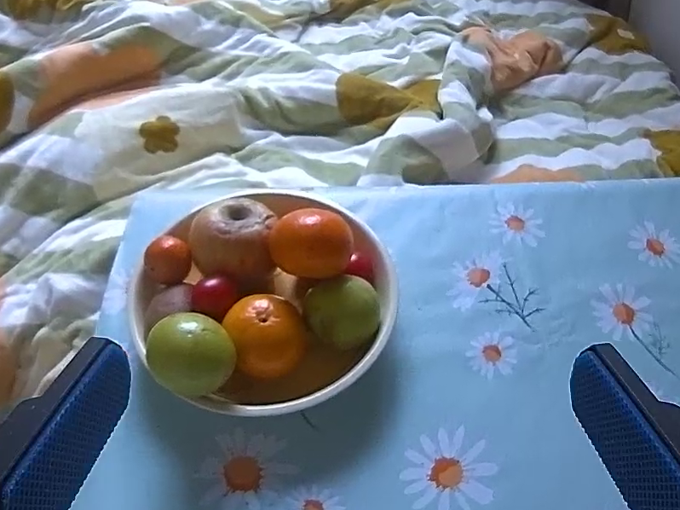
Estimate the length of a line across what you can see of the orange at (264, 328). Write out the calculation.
True size ≈ 5.7 cm
Edges: (253, 294), (280, 376)
Size in the image = √((280 − 253)² + (376 − 294)²) = 86 px
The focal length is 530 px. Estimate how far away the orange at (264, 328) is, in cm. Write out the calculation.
Distance from the camera = focal length × true size ÷ size in the image = 530 × 5.7 ÷ 86 = 35.1 cm
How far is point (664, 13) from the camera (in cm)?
121.4
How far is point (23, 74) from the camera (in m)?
0.777
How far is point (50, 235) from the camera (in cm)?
69.0
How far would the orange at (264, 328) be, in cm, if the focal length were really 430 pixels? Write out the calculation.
Distance from the camera = focal length × true size ÷ size in the image = 430 × 5.7 ÷ 86 = 28.5 cm
